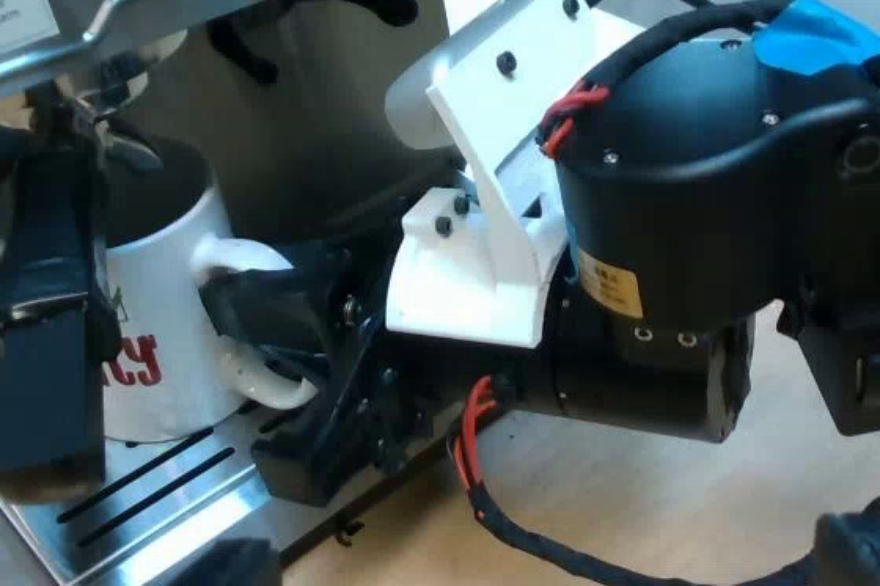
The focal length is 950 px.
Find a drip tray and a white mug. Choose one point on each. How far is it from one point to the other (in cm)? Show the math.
Drip tray: at (173, 497), depth ~ 36.4 cm
White mug: at (179, 376), depth ~ 36.1 cm
Difference in the image plane ~ 4.6 cm
Depth difference = 36.4 - 36.1 = 0.3 cm
Straight-line distance = sqrt(difference in the image plane**2 + depth difference**2) = sqrt(4.6**2 + 0.3**2) = 4.6 cm
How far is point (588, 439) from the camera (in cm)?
46.0
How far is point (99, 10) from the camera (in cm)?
24.9
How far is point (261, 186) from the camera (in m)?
0.45
